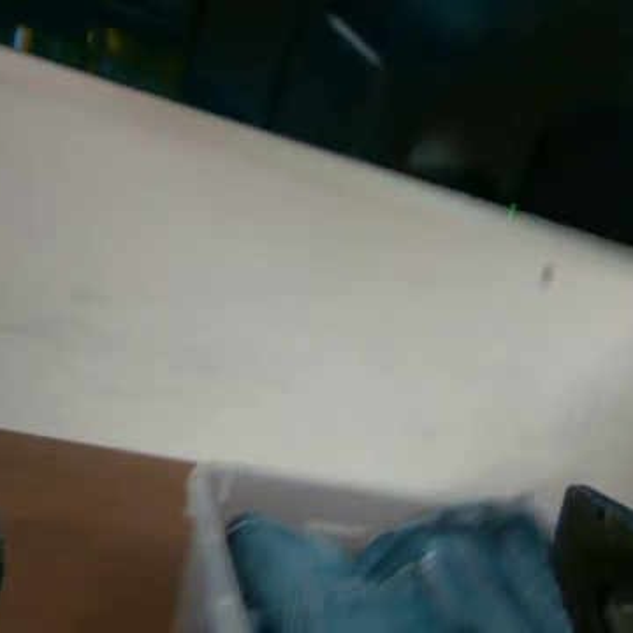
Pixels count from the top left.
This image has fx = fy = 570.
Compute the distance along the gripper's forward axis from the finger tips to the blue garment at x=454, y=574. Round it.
21cm from the fingertips.
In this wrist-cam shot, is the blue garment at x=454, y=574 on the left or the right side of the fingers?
The blue garment at x=454, y=574? right.
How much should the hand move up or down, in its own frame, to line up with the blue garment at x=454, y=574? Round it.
Offset is 27cm down.
